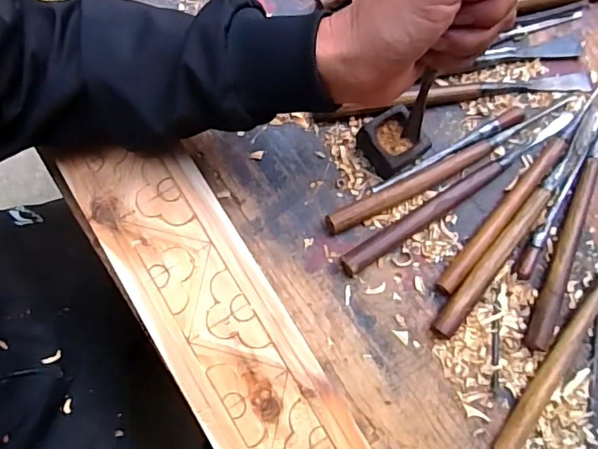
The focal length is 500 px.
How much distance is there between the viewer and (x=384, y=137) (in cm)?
43.5

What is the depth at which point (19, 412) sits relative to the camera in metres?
0.42

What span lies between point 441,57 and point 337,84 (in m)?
0.07

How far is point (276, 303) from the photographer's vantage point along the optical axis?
1.281ft

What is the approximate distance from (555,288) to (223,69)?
12.36 inches

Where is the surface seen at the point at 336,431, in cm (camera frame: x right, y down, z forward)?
(2.6, 15.0, 37.5)

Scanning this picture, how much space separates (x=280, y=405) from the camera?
375 mm

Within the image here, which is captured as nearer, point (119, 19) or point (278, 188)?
point (119, 19)

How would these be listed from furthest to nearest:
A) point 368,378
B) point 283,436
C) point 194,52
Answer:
1. point 368,378
2. point 283,436
3. point 194,52

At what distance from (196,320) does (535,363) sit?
0.27 meters

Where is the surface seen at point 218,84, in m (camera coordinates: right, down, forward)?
(-0.051, -0.089, 0.310)

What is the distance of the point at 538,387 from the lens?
0.41m

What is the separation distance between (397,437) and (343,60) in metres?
0.29

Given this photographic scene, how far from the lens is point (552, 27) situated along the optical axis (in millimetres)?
475

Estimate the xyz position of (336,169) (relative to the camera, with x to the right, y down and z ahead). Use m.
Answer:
(0.032, -0.049, 0.444)

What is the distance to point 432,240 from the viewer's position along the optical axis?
1.427 ft

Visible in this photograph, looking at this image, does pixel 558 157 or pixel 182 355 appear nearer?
pixel 182 355

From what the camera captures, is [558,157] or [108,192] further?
[558,157]

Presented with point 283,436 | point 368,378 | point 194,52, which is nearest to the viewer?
point 194,52

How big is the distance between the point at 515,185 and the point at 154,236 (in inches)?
12.15

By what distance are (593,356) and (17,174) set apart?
0.90 metres

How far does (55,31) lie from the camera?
1.023 feet

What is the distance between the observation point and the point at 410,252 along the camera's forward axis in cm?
43.1
